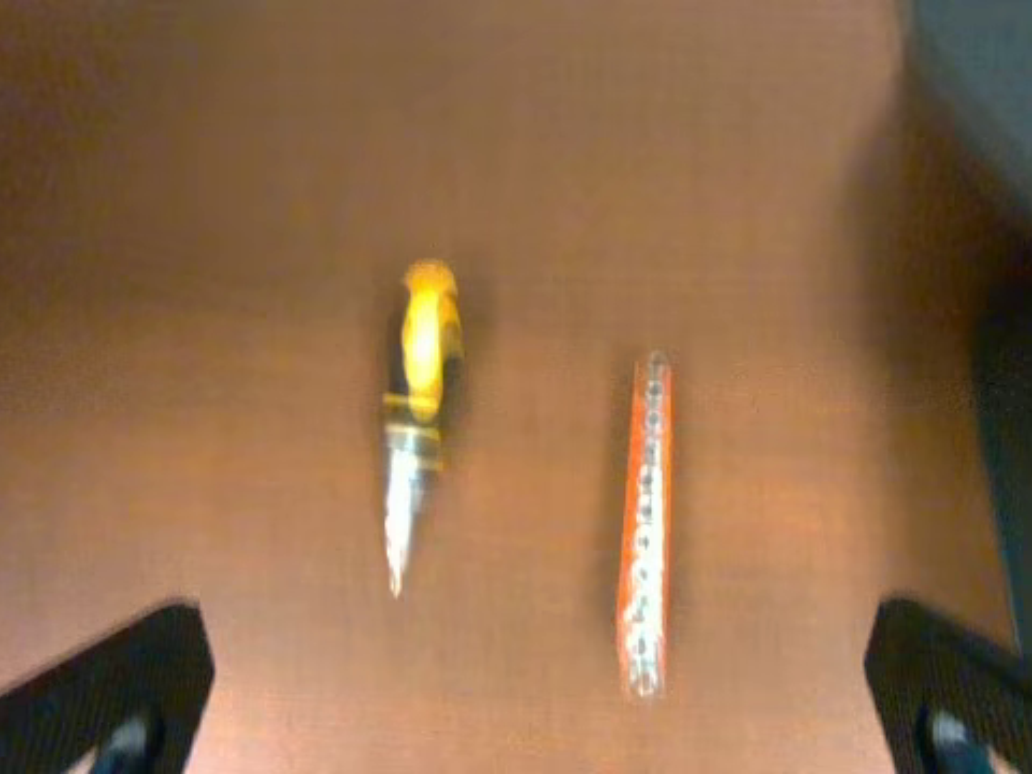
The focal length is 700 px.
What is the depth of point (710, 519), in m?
0.307
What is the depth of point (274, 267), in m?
0.359
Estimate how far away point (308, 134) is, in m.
0.386
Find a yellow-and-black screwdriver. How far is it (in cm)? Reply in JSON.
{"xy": [424, 345], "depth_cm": 30.7}
